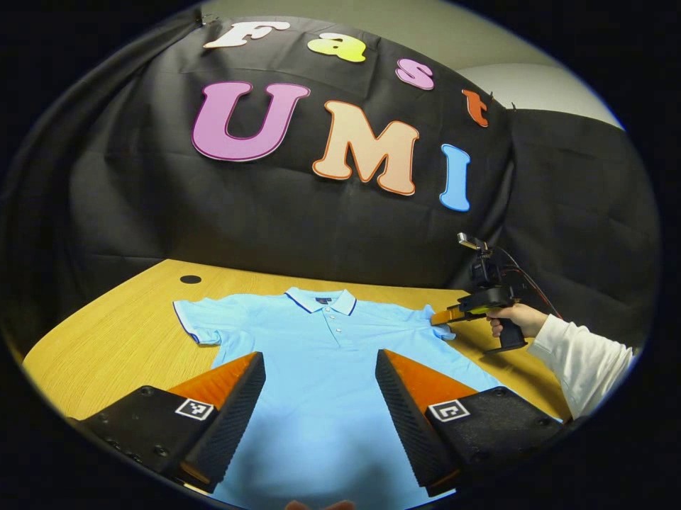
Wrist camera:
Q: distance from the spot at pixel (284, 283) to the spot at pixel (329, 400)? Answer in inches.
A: 16.2
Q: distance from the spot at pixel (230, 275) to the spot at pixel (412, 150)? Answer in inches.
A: 27.1
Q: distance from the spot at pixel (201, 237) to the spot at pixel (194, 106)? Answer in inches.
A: 18.2
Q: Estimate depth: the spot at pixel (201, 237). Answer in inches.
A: 21.7
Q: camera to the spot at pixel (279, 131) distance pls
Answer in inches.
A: 20.4
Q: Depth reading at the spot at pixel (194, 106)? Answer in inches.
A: 16.3
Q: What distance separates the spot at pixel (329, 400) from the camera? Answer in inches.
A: 7.9
